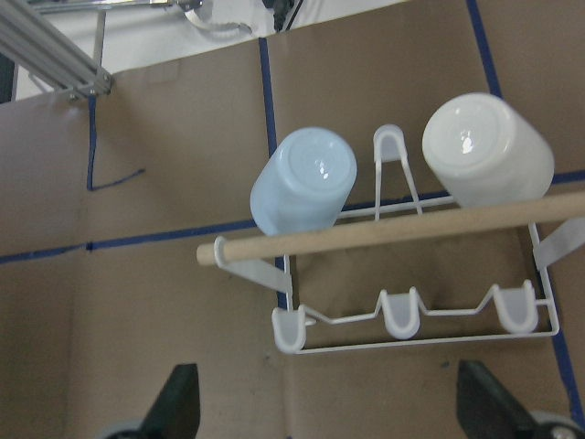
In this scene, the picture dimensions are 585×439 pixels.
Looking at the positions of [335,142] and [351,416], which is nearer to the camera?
[335,142]

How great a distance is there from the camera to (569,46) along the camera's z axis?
422mm

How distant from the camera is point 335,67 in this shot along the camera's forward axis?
1.593 ft

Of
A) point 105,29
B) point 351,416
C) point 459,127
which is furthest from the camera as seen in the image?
point 105,29

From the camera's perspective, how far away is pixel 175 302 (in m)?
0.462

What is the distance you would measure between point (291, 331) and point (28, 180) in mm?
443

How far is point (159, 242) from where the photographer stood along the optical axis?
0.486m

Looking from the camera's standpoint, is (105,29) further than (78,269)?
Yes

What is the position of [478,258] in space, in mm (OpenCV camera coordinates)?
(169, 36, 391)

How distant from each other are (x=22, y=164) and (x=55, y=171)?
0.060 metres

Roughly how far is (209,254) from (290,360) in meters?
0.195

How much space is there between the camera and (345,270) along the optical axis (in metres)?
0.420

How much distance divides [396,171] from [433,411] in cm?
22.6

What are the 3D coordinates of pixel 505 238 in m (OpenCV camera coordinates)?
(0.193, 0.017, 0.389)

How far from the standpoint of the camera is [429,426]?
36.8cm

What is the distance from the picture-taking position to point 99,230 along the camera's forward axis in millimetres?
513

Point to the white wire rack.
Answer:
(400, 316)

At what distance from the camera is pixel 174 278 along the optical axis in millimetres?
469

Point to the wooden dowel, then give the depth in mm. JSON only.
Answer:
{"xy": [393, 234], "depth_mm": 244}
